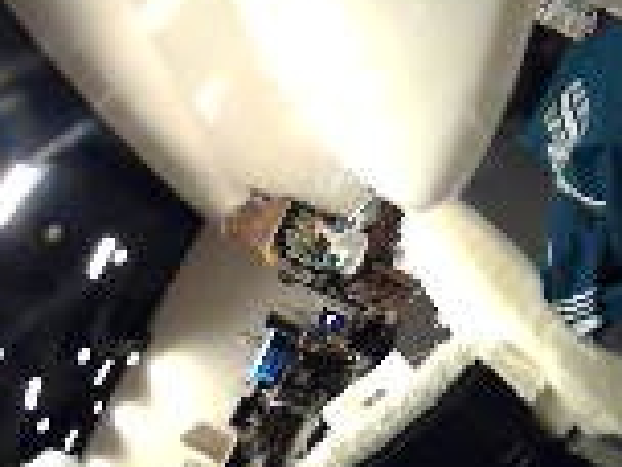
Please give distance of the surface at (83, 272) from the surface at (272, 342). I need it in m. 3.141
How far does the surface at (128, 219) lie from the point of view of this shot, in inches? 174.2
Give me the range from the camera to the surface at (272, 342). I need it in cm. 515.3
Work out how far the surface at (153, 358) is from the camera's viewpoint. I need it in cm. 571.5
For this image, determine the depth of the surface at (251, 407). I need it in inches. 208.0
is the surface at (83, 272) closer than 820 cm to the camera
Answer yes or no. yes
